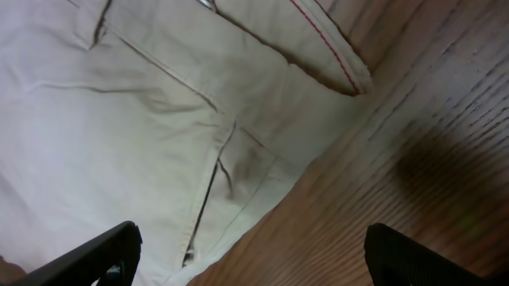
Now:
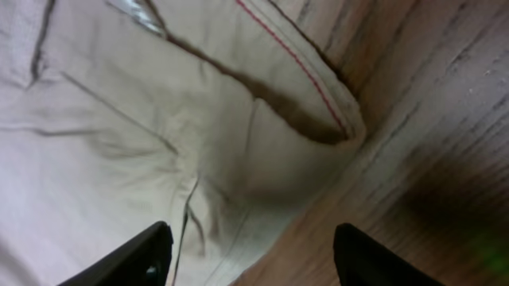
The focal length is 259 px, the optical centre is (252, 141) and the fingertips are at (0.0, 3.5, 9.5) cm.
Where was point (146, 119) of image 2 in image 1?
[192, 80]
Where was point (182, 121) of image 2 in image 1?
[223, 81]
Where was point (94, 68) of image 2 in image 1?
[150, 35]
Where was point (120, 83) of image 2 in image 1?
[171, 48]
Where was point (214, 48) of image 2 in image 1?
[253, 23]
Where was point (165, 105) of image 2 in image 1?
[209, 68]
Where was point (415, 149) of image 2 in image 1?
[411, 122]
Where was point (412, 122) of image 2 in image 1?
[409, 100]
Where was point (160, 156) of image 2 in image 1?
[200, 111]
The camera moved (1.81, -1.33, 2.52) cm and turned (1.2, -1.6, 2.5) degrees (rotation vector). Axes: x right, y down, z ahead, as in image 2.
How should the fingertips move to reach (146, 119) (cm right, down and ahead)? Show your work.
Match in image 1: (192, 80)
Lens distortion: small
With the camera's turn undone = (192, 80) rotated by (-1.2, 1.6, -2.5) degrees = (197, 89)
Parallax in x = 197 − 146 = 51 px
Pixels from centre = 197 − 252 = -55 px
Depth = (focal length × move right − pixels from centre × move ahead) ÷ parallax = (259 × 1.81 − (-55) × 2.52) ÷ 51 = (468.79 − (-138.6)) ÷ 51 = 607.39 ÷ 51 = 11.9 cm
Right of the camera = (x − centre x) × depth ÷ focal length = (146 − 252) × 11.9 ÷ 259 = -4.9 cm
Down from the camera = (y − centre y) × depth ÷ focal length = (119 − 141) × 11.9 ÷ 259 = -1.0 cm
From the fingertips = (right, down, depth) − fingertips = (-4.9, -1.0, 11.9) − (0.0, 3.5, 9.5) = (-4.9, -4.5, 2.4) cm
Between the fingers? no
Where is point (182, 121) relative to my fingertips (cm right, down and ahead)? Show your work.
Match in image 1: (223, 81)
Lens distortion: small
With the camera's turn undone = (223, 81) rotated by (-1.2, 1.6, -2.5) degrees = (228, 88)
Parallax in x = 228 − 182 = 46 px
Pixels from centre = 228 − 252 = -24 px
Depth = (focal length × move right − pixels from centre × move ahead) ÷ parallax = (259 × 1.81 − (-24) × 2.52) ÷ 46 = (468.79 − (-60.48)) ÷ 46 = 529.27 ÷ 46 = 11.5 cm
Right of the camera = (x − centre x) × depth ÷ focal length = (182 − 252) × 11.5 ÷ 259 = -3.1 cm
Down from the camera = (y − centre y) × depth ÷ focal length = (121 − 141) × 11.5 ÷ 259 = -0.9 cm
From the fingertips = (right, down, depth) − fingertips = (-3.1, -0.9, 11.5) − (0.0, 3.5, 9.5) = (-3.1, -4.4, 2.0) cm
Between the fingers? no
